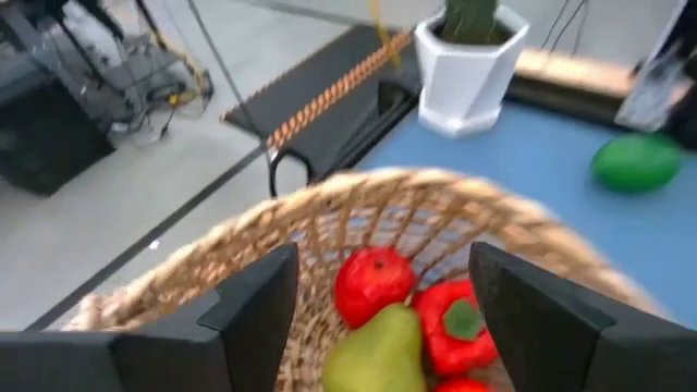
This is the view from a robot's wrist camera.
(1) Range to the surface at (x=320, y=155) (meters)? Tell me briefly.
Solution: Somewhere near 1.78 m.
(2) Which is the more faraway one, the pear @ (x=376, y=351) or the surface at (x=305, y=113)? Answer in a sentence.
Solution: The surface at (x=305, y=113) is the farther one.
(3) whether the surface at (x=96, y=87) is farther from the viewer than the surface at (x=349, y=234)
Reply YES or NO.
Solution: YES
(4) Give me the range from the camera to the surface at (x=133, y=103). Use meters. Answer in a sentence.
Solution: The camera is 2.42 m from the surface at (x=133, y=103).
